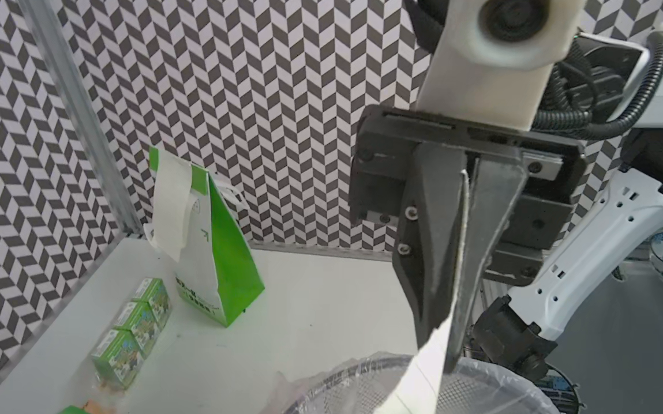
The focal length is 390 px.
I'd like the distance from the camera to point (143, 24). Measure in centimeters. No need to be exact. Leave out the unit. 62
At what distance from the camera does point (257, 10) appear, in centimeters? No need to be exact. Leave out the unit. 60
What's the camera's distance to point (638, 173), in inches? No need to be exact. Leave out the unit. 16
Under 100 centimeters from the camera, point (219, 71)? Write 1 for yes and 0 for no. 1
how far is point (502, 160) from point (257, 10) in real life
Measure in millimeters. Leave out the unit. 542
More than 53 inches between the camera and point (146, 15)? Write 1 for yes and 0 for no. 0
